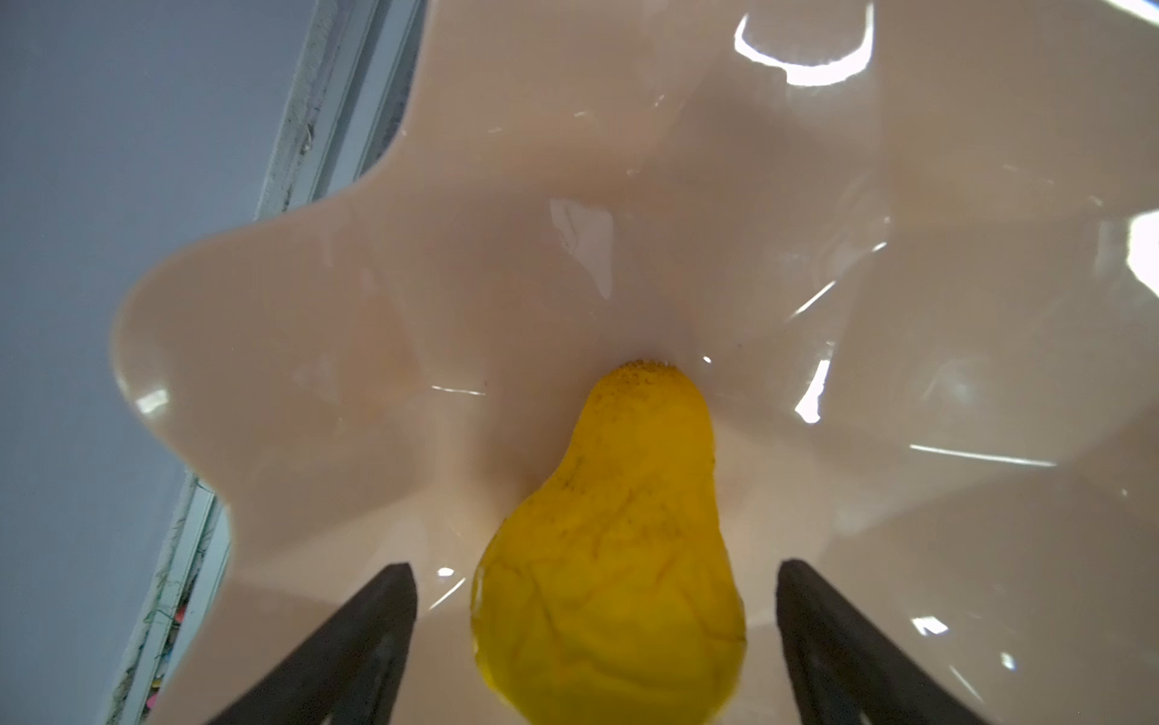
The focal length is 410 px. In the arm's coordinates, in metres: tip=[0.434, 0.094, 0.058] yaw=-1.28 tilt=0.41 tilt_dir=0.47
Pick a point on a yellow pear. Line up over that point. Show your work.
Yellow pear: pixel (605, 600)
Going straight down, the gripper lands at: (583, 587)
Gap right in the picture ≈ 0.005 m
Gap up in the picture ≈ 0.011 m (as if seen from straight overhead; perspective puts the point's pixel below the landing spot)
Picture right, in the arm's axes = (cos(yaw), sin(yaw)) = (cos(-1.28), sin(-1.28)) = (0.287, -0.958)
Picture up, in the arm's axes = (-sin(yaw), cos(yaw)) = (0.958, 0.287)
Move = gap right × picture right + gap up × picture up = 0.005 × (0.287, -0.958) + 0.011 × (0.958, 0.287) = (0.012, -0.002) m
Goal = tip + move = (0.434, 0.094) + (0.012, -0.002) = (0.446, 0.092) m
Length of the move = √(0.012² + (-0.002)²) = 0.012 m
Already lined up (within 0.02 m)? 0.012 < 0.02, so yes
